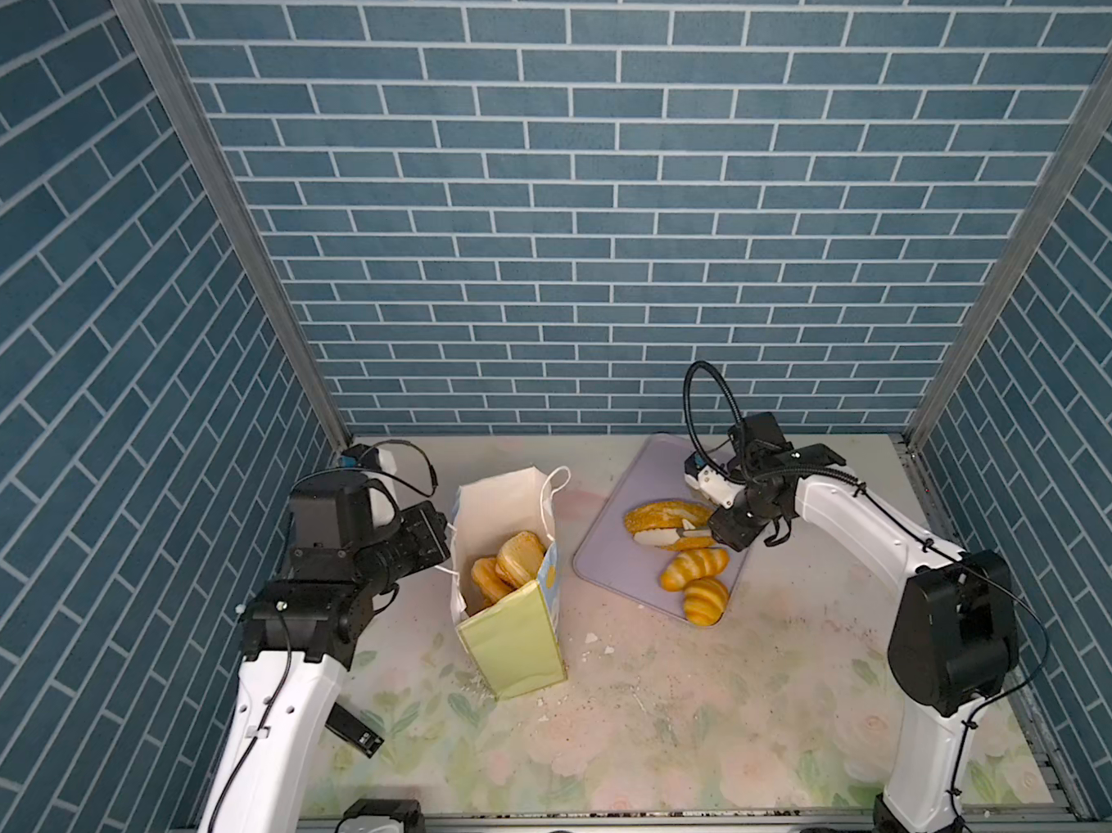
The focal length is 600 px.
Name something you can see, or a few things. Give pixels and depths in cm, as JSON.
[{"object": "triangular toast bread", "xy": [518, 562], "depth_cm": 82.3}, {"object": "twisted ring bread", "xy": [488, 584], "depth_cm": 83.4}, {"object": "paper bag with floral sides", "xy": [504, 542], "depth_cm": 85.0}, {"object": "striped croissant roll", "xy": [682, 568], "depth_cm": 100.3}, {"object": "striped round roll", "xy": [705, 599], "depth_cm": 95.1}]
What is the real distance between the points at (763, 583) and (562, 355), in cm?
55.1
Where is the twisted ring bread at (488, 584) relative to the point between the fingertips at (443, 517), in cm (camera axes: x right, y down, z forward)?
3.7, 9.7, 9.4
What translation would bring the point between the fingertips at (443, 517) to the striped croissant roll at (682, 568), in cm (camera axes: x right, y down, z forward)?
32.7, 9.6, 26.3
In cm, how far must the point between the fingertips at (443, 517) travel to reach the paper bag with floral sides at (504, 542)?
13.0
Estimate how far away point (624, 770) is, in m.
0.828
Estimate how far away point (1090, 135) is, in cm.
82.2
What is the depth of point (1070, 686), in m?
0.863
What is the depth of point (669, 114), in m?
0.819
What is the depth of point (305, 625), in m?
0.471
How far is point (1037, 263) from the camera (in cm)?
93.9
